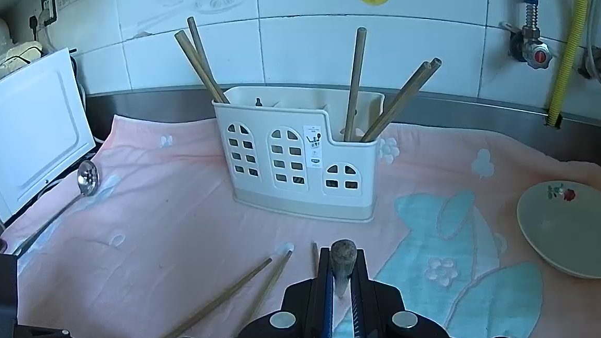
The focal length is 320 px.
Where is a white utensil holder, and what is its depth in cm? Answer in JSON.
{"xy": [290, 159], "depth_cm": 35.3}
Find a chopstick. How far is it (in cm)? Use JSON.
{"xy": [426, 70], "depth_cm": 23.6}
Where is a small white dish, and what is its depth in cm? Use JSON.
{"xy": [576, 227], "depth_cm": 32.9}
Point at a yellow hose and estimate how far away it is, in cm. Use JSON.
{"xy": [559, 100], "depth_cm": 37.1}
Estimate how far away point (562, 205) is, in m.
0.365
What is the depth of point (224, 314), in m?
0.273
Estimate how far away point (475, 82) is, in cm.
41.2
